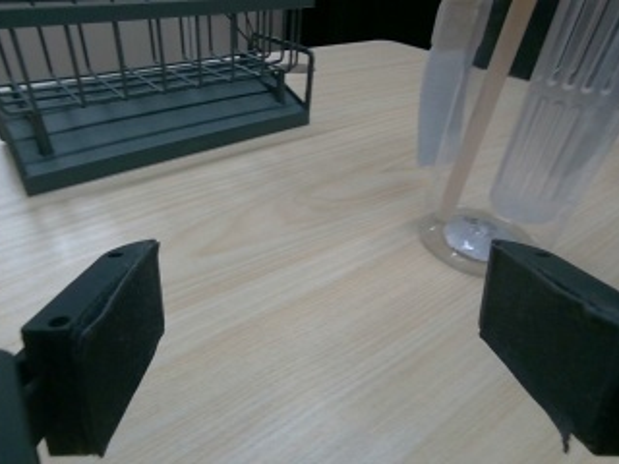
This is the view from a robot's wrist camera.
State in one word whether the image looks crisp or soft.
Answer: Soft
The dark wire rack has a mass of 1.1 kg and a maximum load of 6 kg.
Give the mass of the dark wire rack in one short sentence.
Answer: The dark wire rack has a mass of 1.1 kg.
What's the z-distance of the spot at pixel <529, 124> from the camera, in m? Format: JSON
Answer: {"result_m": 0.183}
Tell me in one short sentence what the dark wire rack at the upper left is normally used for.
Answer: It is normally used for holding and draining dishes.
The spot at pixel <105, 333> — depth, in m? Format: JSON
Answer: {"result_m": 0.070}
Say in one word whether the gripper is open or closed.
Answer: Open
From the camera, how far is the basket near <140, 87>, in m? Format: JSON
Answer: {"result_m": 0.318}
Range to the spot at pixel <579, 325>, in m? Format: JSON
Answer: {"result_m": 0.072}
